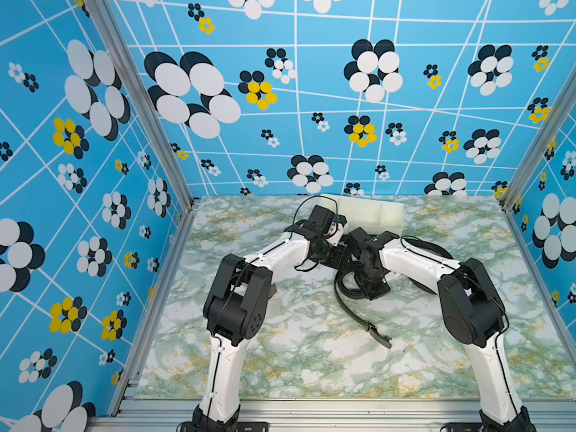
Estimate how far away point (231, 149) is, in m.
1.091
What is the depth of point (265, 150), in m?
1.096
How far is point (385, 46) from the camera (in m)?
0.862
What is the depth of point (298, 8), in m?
0.796
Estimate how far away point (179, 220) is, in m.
1.236
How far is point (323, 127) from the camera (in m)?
1.043
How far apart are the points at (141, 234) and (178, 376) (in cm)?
42.1
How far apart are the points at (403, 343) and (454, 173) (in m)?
0.622
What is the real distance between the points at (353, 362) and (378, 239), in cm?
34.0
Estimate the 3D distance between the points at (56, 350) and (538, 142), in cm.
135.7
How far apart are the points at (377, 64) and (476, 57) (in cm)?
25.9
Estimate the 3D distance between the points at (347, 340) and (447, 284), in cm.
42.5
